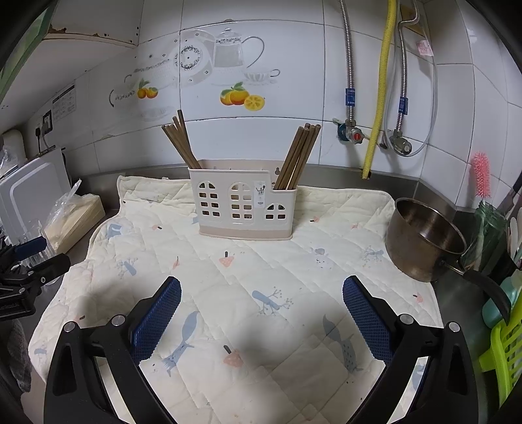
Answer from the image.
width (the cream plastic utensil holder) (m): 0.19
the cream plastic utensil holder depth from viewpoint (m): 0.36
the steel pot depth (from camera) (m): 0.24
